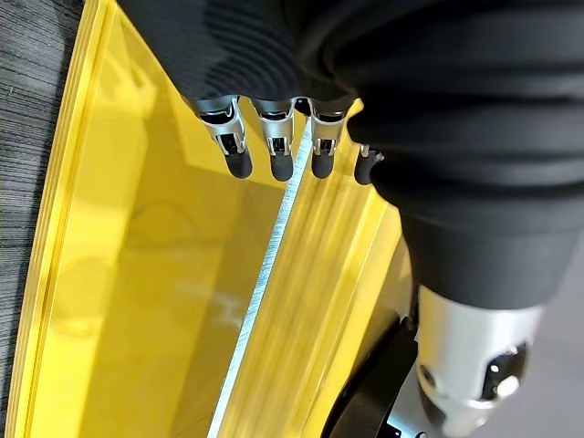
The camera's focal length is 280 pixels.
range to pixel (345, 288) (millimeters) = 104
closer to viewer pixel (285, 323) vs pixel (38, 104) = pixel (285, 323)
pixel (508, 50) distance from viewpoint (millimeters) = 38
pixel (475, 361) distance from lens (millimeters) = 63
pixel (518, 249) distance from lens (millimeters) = 48
